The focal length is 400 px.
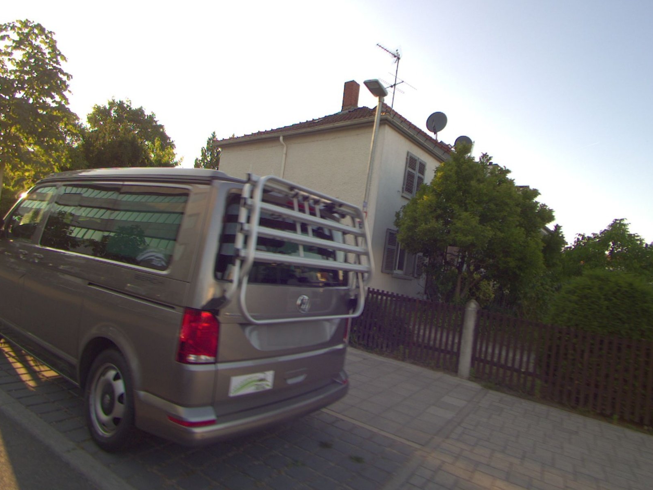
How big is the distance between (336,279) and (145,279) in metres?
1.60

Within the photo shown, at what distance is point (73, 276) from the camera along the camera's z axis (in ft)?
10.2

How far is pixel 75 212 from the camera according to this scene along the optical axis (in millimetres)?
3398

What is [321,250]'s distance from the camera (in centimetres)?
318

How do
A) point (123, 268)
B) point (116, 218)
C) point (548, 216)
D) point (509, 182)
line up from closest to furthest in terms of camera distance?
point (123, 268), point (116, 218), point (509, 182), point (548, 216)

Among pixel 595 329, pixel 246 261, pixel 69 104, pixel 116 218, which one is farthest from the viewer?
pixel 69 104

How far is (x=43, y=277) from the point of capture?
11.4 feet

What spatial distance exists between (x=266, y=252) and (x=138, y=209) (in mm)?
1193

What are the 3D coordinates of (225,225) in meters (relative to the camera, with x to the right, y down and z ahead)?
(-0.61, -0.11, 2.45)

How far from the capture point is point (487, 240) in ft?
31.3

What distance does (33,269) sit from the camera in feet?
11.7

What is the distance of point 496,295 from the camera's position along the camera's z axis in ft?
48.4

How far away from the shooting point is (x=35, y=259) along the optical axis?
3.69 meters

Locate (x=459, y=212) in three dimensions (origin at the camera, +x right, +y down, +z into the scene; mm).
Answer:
(3287, -772, 9954)

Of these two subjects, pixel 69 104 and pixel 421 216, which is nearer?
pixel 69 104

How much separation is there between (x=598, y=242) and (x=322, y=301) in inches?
824

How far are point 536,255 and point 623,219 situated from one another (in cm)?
1460

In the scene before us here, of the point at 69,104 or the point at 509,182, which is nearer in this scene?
the point at 69,104

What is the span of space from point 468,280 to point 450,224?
173cm

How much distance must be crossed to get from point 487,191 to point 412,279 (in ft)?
16.8

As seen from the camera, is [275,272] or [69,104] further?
[69,104]

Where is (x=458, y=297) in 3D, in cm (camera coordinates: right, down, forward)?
(373, 142, 1137)

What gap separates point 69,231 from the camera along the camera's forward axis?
11.4 feet
